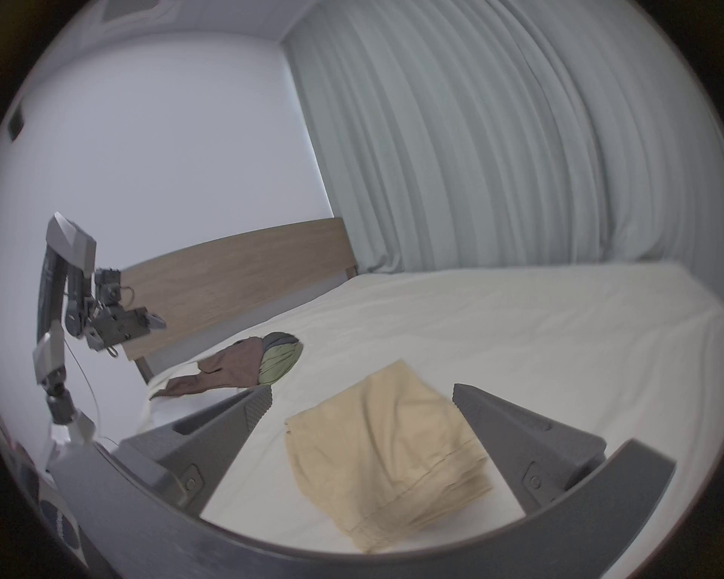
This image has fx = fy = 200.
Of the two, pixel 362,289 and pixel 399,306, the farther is pixel 362,289.
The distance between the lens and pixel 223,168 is 876 millimeters.
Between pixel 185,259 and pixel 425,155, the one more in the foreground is pixel 185,259.
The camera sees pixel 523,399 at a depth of 223 millimeters.
